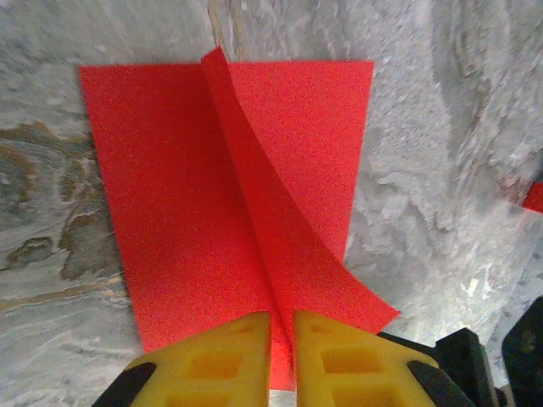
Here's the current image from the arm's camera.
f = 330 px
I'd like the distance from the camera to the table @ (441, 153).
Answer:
Close to 0.194 meters.
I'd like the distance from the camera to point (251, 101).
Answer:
Close to 0.101 meters.
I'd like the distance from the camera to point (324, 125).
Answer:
Close to 0.123 meters.
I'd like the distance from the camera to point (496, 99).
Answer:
Close to 0.214 meters.
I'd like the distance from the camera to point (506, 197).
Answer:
Close to 0.308 meters.
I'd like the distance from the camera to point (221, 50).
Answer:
Close to 0.086 meters.
